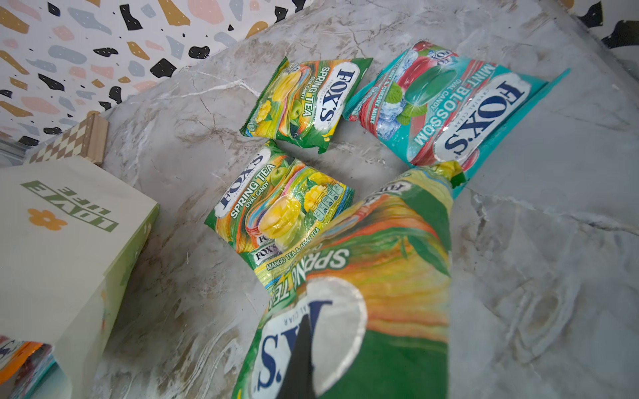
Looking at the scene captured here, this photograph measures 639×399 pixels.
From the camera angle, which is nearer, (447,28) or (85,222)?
(85,222)

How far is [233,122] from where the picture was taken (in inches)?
14.45

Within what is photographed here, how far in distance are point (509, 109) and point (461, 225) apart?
0.099m

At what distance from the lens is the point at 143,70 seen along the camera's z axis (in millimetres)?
512

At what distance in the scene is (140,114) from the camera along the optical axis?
1.567ft

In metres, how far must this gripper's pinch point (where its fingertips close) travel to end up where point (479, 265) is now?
0.166

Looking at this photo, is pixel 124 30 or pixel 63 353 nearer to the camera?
pixel 63 353

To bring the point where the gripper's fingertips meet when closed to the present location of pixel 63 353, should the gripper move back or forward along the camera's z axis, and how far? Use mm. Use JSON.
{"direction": "forward", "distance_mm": 44}

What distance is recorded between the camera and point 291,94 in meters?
0.283

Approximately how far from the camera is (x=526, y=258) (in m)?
0.179

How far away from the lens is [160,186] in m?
0.370

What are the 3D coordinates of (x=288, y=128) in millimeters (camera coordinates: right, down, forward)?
(-33, -82, 278)

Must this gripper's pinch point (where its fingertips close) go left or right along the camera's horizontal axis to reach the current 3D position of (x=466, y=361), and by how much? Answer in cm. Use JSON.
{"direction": "right", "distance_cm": 11.4}

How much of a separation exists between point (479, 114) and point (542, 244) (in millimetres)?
111

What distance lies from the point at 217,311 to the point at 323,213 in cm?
16.3

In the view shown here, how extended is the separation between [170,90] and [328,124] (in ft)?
1.346

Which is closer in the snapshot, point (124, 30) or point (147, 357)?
point (147, 357)

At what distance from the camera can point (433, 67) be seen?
0.740ft

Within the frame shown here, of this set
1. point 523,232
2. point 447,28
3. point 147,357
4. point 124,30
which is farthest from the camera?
point 124,30

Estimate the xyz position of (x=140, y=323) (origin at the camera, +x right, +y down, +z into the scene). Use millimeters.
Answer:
(-224, 150, 286)

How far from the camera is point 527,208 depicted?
0.625 feet

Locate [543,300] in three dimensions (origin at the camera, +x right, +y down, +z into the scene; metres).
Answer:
(0.171, 0.071, 0.167)

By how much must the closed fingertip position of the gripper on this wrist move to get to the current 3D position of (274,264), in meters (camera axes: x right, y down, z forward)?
(-0.041, 0.011, 0.130)

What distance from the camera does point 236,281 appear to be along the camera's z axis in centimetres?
26.2

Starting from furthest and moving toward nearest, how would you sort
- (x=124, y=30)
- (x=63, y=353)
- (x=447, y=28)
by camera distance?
1. (x=124, y=30)
2. (x=447, y=28)
3. (x=63, y=353)

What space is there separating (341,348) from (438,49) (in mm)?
286

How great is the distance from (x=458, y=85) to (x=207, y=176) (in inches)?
13.12
